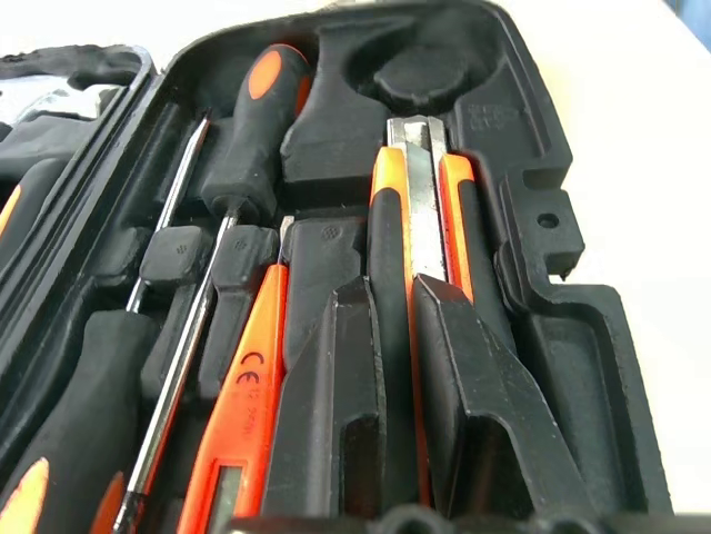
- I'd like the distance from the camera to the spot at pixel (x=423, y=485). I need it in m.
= 0.074
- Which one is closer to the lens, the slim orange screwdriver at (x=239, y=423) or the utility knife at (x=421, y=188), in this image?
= slim orange screwdriver
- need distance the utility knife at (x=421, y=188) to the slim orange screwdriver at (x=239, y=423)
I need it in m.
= 0.076
